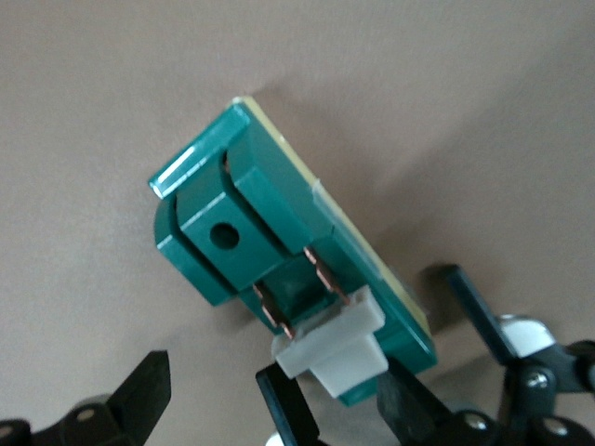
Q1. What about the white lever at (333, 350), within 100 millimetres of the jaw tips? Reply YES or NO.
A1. YES

